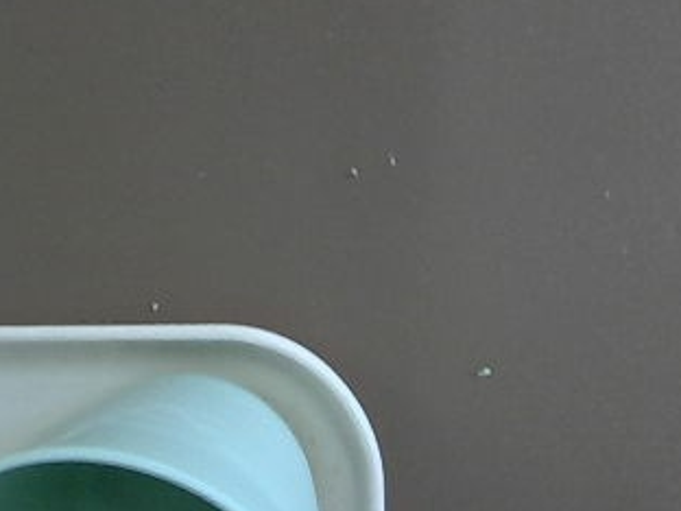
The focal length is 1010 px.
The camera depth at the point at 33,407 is 24.2 cm.
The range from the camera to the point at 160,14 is 22.7 cm.
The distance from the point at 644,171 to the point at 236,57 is 9.3 cm.
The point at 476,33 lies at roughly 22.5 cm from the camera.
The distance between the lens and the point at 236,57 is 22.8 cm.
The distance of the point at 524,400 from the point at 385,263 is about 4.3 cm.
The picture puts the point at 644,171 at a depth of 22.8 cm.
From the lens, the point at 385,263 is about 23.4 cm away.
